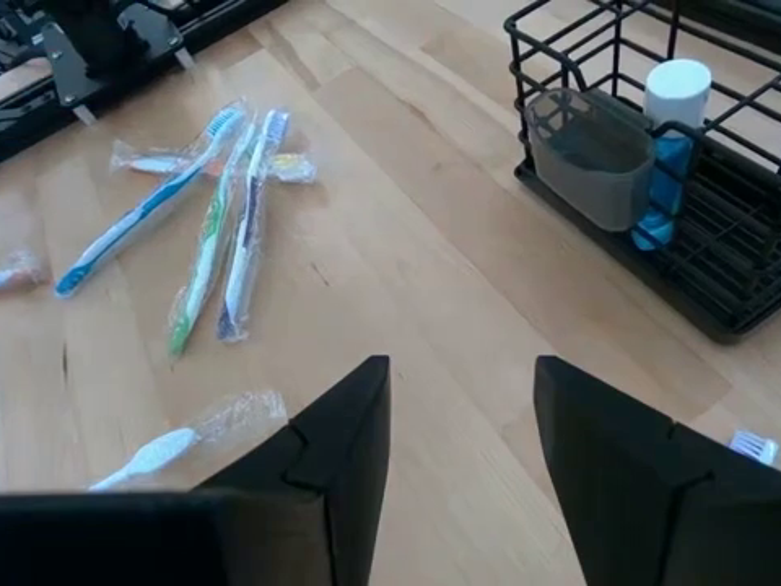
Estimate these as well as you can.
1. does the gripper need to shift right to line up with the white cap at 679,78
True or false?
true
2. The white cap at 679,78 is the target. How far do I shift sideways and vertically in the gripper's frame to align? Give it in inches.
Shift 3.4 in right and 2.4 in up.
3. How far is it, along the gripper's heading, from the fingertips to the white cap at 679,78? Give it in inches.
The white cap at 679,78 is 4.5 in ahead.
